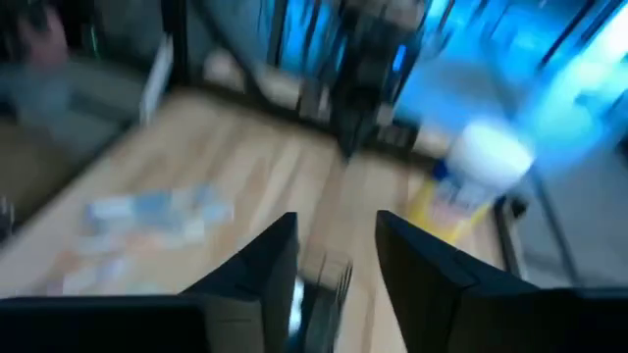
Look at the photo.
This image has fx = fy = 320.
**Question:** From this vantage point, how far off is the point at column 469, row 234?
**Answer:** Around 0.610 meters.

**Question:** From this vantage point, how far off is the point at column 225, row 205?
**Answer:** Around 0.532 meters.

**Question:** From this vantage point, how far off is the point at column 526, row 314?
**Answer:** Around 0.042 meters.

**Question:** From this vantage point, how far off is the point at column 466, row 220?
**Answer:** Around 0.495 meters.

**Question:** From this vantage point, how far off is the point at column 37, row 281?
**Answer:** Around 0.390 meters.

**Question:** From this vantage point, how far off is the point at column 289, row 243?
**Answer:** Around 0.085 meters.

